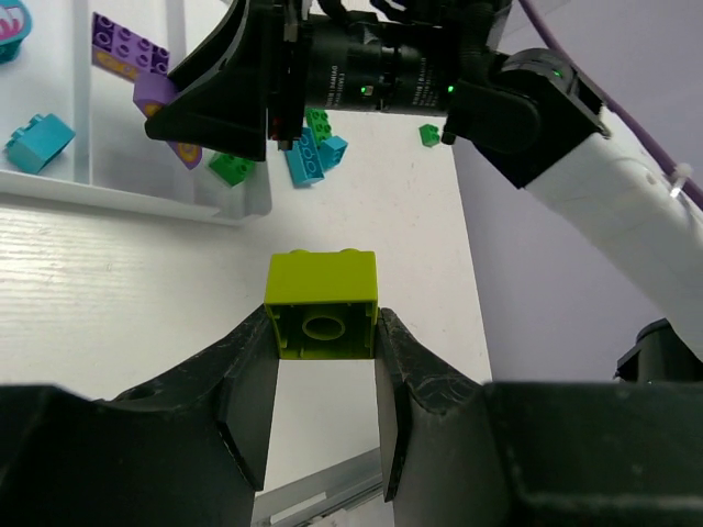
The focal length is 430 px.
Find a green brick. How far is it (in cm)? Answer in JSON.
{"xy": [321, 302], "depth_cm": 12.7}
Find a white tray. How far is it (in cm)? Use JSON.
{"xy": [113, 167], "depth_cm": 34.5}
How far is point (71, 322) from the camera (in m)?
0.304
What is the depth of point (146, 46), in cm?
36.4
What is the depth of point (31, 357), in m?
0.282
